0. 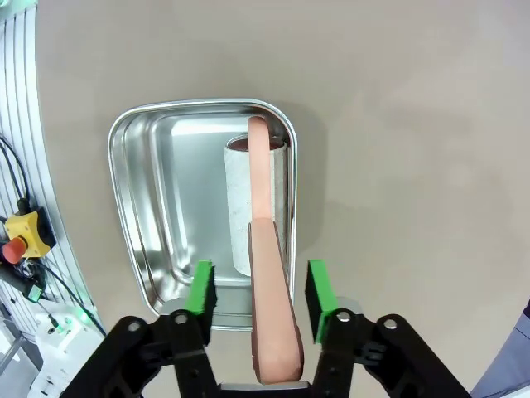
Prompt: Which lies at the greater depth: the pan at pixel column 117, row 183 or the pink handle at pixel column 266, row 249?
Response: The pan is more distant.

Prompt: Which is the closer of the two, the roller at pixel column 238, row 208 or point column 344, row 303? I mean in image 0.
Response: It looks like point column 344, row 303 is nearer.

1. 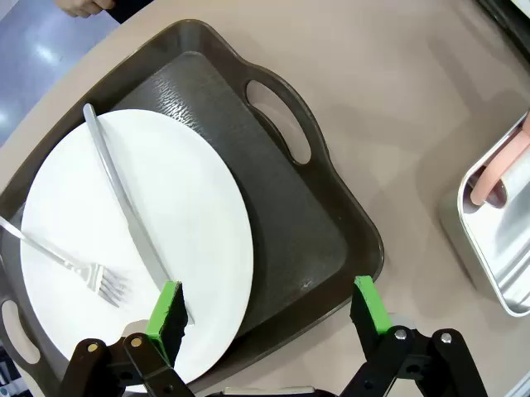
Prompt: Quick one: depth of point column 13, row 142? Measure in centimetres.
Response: Approximately 29.1 centimetres.

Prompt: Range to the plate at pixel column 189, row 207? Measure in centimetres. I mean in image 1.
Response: Roughly 23.3 centimetres.

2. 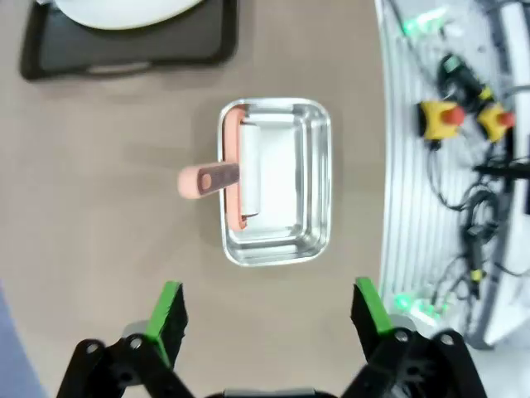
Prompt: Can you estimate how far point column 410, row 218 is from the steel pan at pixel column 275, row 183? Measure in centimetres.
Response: About 39.2 centimetres, straight-line.

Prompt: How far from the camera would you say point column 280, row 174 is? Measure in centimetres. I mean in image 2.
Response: The camera is 38.5 centimetres from point column 280, row 174.

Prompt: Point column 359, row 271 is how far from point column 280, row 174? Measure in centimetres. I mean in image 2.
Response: Somewhere around 19.4 centimetres.

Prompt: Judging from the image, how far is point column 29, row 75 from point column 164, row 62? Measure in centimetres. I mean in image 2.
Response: Roughly 18.0 centimetres in a straight line.

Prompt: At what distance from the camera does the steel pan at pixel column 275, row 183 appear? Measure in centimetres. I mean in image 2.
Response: Looks like 38.5 centimetres.

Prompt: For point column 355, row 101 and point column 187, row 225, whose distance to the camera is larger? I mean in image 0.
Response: I think point column 187, row 225.

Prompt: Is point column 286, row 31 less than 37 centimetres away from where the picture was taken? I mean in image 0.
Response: Yes.

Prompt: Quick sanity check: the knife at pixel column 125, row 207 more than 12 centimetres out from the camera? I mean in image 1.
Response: Yes.

